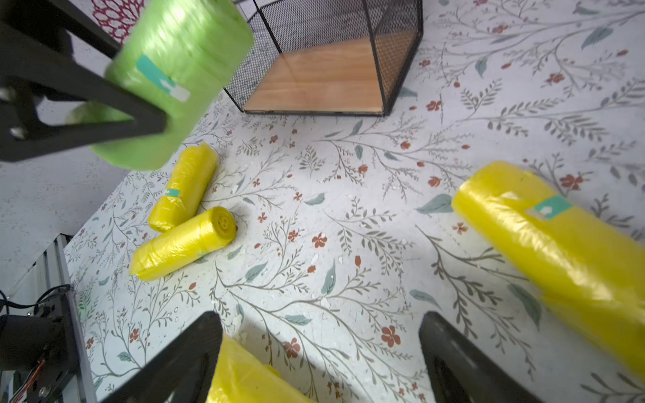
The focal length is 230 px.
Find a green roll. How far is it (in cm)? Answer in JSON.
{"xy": [182, 53], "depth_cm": 14.1}
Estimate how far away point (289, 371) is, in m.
0.20
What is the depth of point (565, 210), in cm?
13.5
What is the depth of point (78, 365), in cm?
30.5
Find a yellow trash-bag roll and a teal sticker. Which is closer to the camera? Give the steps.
Yellow trash-bag roll: at (175, 207), depth ≈ 32.1 cm
Teal sticker: at (554, 206), depth ≈ 13.8 cm
Comparison: 13.8 < 32.1
Answer: teal sticker
